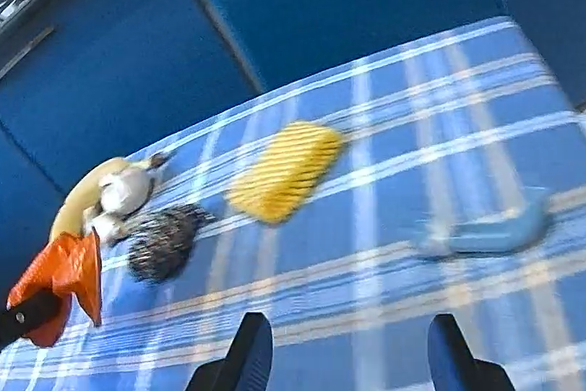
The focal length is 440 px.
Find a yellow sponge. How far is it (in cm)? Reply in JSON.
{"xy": [288, 171], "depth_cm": 29.9}
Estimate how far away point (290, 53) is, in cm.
66.6
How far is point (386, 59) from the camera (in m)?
0.395
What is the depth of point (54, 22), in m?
0.496
